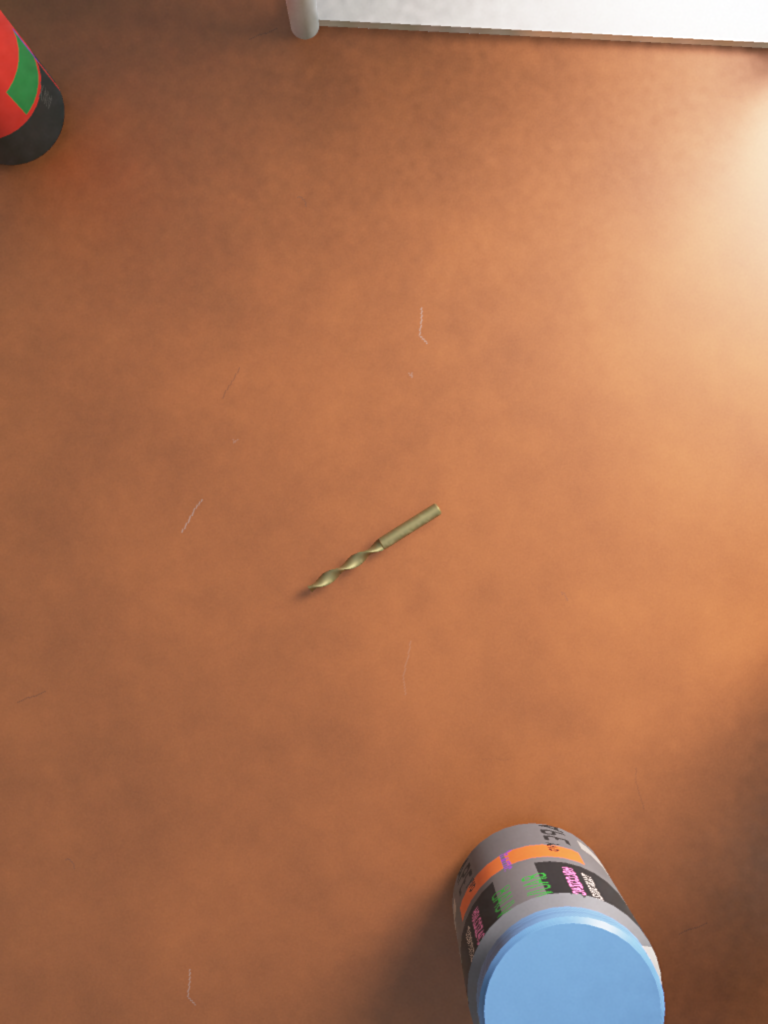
Operator: What distance separates point x=456, y=991 from the camera in inches?
Robot: The camera's distance to point x=456, y=991 comes out to 22.9 inches.
Operator: how far is point x=419, y=954 from point x=456, y=991 in real life
Give it in inches.
Robot: Measured in 3D, the distance from point x=456, y=991 to point x=419, y=954 is 1.0 inches.
Operator: Distance from camera to point x=347, y=421: does it exceed 14 inches?
Robot: Yes.
